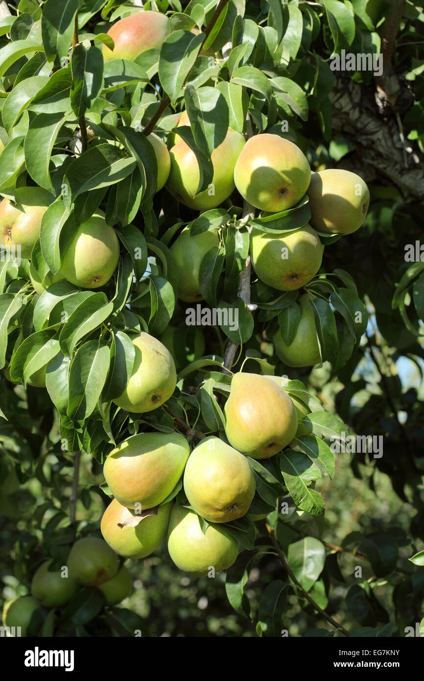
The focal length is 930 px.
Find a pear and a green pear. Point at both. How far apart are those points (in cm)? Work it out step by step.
Pear: at (218, 481), depth ≈ 84.2 cm
Green pear: at (258, 416), depth ≈ 87.0 cm
Offset across the image ≈ 6.8 cm
Depth offset = 87.0 - 84.2 = 2.8 cm
Straight-line distance = sqrt(offset across the image^2 + depth offset^2) = sqrt(6.8^2 + 2.8^2) = 7.4 cm
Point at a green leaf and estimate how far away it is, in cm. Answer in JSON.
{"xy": [41, 147], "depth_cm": 83.4}
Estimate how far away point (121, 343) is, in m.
0.860
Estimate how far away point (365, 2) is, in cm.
122.5
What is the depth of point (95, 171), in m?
0.852
